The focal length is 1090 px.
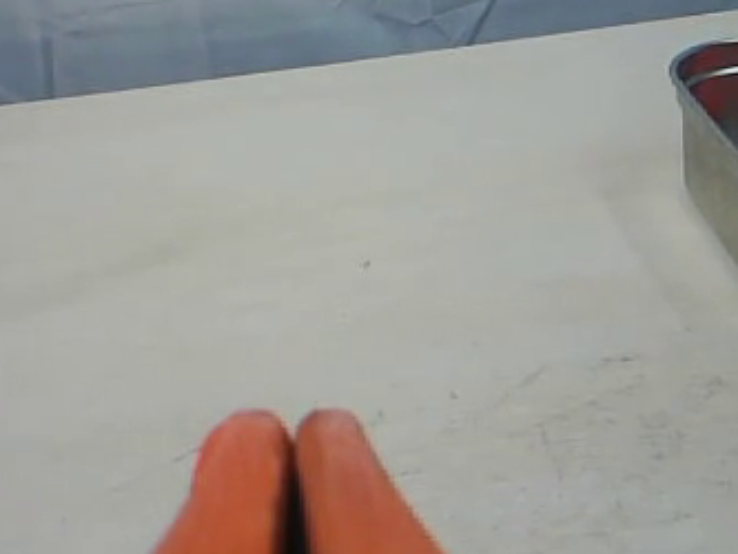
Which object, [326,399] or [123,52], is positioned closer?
[326,399]

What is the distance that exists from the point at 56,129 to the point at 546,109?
29.2cm

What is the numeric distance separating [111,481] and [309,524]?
1.054ft

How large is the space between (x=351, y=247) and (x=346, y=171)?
76mm

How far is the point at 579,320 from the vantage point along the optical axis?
467 millimetres

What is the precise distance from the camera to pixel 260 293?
49.3 cm

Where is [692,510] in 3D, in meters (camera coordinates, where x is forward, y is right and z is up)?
(0.379, 0.106, -0.076)

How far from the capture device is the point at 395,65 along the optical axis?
701 mm

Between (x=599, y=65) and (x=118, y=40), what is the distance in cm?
32.8

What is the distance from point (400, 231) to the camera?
531mm

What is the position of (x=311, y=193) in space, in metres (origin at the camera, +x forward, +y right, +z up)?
(0.567, -0.030, 0.043)

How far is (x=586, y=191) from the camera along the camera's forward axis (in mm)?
555

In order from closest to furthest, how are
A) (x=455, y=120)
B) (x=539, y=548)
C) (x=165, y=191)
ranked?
(x=539, y=548) → (x=165, y=191) → (x=455, y=120)

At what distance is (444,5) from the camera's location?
2.540 feet

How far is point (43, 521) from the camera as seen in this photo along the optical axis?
385mm

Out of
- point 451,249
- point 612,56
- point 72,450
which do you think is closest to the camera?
point 72,450

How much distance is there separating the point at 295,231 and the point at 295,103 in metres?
0.152

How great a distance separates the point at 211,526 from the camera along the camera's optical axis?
0.091 metres

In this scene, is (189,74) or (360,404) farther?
(189,74)

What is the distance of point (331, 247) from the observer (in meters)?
0.523

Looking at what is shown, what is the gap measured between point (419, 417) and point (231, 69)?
0.429m

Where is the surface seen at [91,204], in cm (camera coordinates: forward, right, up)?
(56.9, -14.7, 3.8)

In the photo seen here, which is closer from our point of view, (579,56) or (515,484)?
(515,484)
